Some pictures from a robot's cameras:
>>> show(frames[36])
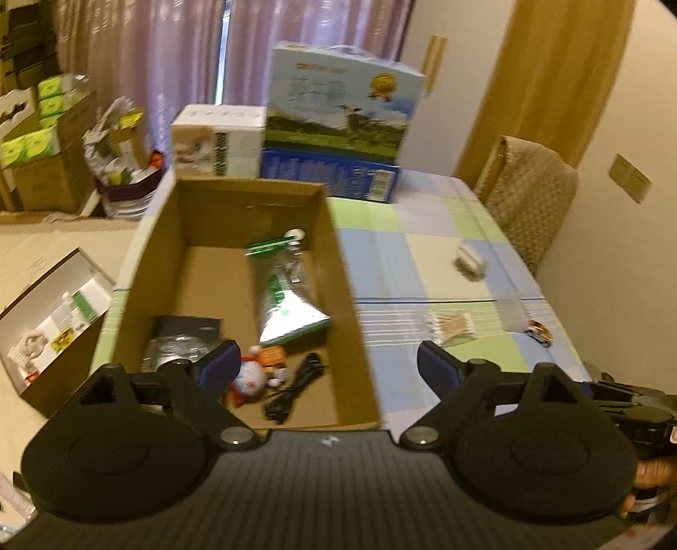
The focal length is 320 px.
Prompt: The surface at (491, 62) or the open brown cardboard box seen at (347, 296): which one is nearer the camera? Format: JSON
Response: {"answer": "open brown cardboard box seen at (347, 296)"}

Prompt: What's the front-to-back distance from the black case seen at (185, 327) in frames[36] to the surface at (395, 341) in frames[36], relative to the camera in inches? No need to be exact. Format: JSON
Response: {"answer_in": 4}

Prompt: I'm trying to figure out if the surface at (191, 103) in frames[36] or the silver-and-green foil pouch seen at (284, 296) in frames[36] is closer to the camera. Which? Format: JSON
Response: {"answer": "silver-and-green foil pouch seen at (284, 296) in frames[36]"}

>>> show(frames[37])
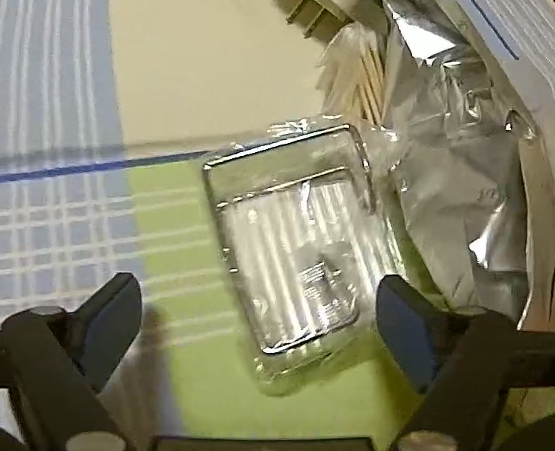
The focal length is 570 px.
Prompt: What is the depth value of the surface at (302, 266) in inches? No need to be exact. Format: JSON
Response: {"answer_in": 7}

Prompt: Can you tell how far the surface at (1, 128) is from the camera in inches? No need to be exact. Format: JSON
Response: {"answer_in": 8}

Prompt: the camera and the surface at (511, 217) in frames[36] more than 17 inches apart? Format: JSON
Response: {"answer": true}

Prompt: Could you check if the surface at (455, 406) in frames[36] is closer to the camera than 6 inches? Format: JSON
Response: {"answer": true}

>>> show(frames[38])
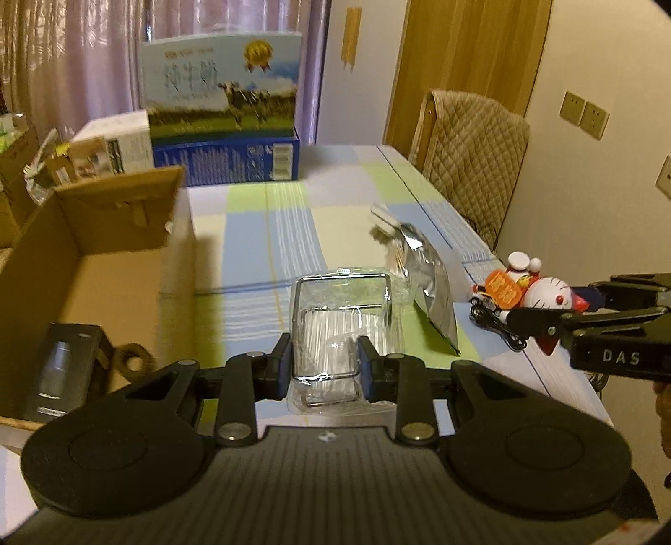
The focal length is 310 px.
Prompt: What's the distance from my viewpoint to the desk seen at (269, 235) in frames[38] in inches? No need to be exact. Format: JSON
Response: {"answer_in": 19}

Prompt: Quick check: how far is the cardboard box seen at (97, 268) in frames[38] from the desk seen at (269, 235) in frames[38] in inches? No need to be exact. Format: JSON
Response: {"answer_in": 11}

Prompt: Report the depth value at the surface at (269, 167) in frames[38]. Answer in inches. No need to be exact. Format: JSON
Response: {"answer_in": 23}

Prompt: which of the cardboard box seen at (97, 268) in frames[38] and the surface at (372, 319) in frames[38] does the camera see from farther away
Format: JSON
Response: {"answer": "cardboard box seen at (97, 268) in frames[38]"}

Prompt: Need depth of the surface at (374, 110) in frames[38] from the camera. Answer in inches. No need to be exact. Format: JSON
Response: {"answer_in": 33}

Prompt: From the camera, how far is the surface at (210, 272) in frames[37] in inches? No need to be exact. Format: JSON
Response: {"answer_in": 8}

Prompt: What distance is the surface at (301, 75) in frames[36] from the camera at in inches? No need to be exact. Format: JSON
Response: {"answer_in": 19}

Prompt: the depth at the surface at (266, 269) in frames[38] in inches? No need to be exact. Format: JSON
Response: {"answer_in": 17}

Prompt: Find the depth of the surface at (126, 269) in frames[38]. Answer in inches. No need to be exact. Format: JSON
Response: {"answer_in": 15}

